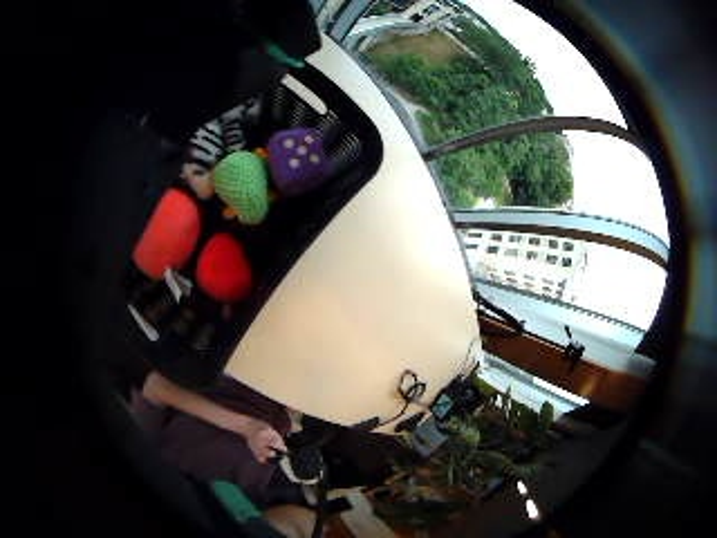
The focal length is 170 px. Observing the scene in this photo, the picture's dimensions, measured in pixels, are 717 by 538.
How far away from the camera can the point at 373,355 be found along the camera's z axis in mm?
351

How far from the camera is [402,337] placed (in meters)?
0.399

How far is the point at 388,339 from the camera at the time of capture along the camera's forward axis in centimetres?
37.2
